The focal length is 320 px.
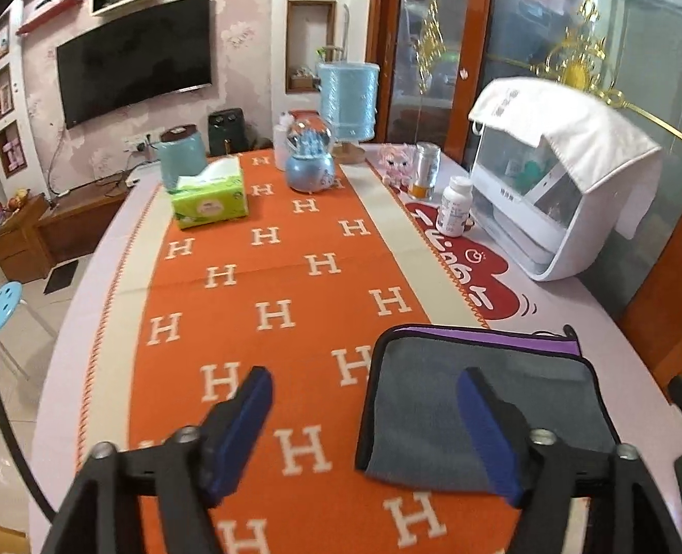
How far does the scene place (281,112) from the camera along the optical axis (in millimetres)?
1786

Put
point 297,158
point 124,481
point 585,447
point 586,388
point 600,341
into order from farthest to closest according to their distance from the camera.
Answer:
point 297,158 → point 600,341 → point 586,388 → point 585,447 → point 124,481

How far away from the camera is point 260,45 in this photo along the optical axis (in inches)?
59.70

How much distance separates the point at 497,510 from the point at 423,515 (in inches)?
2.87

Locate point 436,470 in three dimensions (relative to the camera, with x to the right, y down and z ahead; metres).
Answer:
(0.081, 0.167, 0.229)

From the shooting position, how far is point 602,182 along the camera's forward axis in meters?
0.27

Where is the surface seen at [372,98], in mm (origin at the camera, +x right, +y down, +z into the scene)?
(67, -414, 652)

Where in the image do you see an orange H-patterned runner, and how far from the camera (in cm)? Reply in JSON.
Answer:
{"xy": [271, 313], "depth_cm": 38.8}

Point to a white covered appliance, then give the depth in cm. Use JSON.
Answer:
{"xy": [560, 188], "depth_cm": 35.4}

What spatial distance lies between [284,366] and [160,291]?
228mm

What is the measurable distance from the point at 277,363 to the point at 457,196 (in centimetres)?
37.4

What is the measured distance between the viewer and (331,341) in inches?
14.09

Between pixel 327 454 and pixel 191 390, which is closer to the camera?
pixel 327 454

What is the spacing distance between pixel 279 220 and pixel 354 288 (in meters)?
0.21

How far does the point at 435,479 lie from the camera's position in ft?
0.74

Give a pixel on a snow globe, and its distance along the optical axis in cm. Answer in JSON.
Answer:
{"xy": [308, 160], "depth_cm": 58.7}

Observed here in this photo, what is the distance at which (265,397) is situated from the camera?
103 millimetres

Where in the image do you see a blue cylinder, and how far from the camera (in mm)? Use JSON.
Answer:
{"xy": [348, 100], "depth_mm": 630}

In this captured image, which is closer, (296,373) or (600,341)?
(296,373)

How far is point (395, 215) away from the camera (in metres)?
0.57

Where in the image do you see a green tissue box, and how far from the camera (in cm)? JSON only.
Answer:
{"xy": [208, 198], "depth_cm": 50.5}

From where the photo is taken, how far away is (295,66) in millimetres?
1655

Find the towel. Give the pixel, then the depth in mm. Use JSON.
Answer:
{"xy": [445, 405], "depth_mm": 286}
